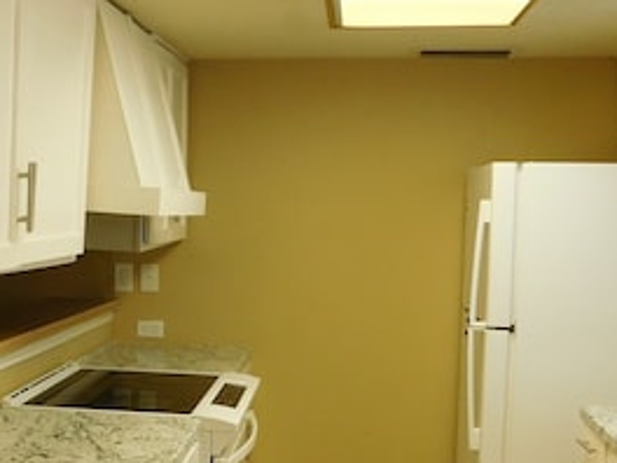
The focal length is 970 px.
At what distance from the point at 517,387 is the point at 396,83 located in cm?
147

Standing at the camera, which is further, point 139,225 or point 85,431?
point 139,225

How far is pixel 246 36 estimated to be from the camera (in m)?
3.74

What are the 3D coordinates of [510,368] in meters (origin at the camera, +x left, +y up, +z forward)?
(-0.71, -0.49, 3.55)

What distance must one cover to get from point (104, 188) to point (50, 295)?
137 centimetres

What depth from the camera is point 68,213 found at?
8.91 feet

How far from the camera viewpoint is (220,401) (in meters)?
3.18

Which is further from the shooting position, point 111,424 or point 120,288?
point 120,288

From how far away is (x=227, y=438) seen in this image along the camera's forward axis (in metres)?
2.92

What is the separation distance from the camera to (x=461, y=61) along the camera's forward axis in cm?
432

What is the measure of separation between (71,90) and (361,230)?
190 centimetres

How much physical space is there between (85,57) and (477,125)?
2.02 m

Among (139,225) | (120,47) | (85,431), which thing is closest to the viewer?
(85,431)

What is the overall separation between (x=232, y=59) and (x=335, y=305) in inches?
46.0

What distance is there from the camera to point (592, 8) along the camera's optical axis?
3273 mm

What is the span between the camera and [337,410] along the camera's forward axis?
172 inches

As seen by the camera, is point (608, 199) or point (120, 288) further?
point (120, 288)

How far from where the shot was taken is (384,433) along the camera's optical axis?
4.36 meters

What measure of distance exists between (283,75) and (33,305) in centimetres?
147

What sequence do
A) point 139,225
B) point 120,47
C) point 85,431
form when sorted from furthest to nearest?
1. point 139,225
2. point 120,47
3. point 85,431

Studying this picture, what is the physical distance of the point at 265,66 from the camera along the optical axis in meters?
4.34

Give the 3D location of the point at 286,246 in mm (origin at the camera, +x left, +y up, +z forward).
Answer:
(105, -71, 4352)

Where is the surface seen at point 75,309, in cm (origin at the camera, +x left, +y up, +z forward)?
(94, -32, 385)
